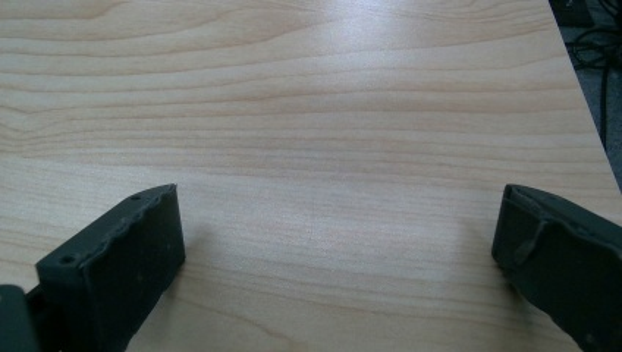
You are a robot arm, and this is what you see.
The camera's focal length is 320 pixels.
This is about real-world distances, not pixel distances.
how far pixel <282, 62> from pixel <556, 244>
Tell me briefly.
Around 109 millimeters, point to point.
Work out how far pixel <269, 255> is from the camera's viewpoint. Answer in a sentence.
Its depth is about 97 millimeters.
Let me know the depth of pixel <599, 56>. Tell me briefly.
Close to 1088 millimeters.
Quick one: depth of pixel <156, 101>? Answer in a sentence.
The camera is 122 millimeters from pixel <156, 101>.
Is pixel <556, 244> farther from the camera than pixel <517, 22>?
Nope.
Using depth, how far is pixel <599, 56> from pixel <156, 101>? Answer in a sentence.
My estimate is 1476 millimeters.
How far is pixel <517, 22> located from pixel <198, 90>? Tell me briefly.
approx 142 millimeters
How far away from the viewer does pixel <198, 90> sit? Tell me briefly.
Maybe 125 millimeters.
